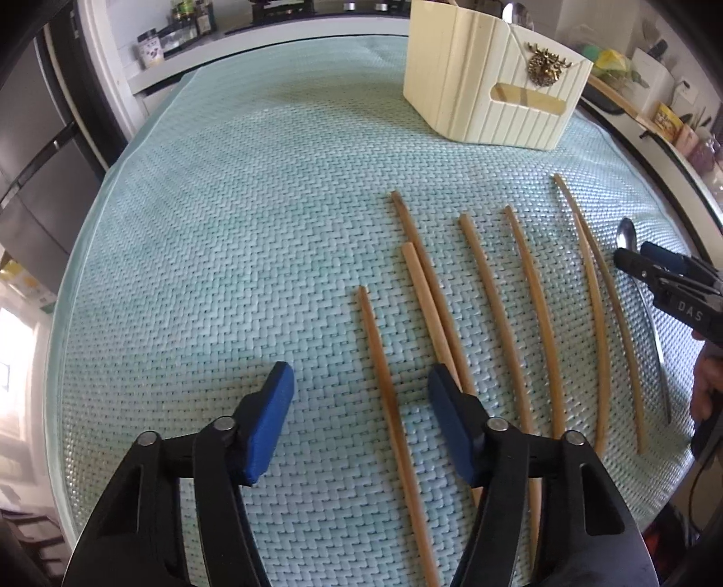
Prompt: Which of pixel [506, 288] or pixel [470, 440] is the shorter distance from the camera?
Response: pixel [470, 440]

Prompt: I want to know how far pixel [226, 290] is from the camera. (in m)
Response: 0.143

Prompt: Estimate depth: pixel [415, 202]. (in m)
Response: 0.172

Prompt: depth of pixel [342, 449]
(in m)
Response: 0.108

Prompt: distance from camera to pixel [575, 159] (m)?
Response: 0.222

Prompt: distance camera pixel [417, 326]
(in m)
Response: 0.134

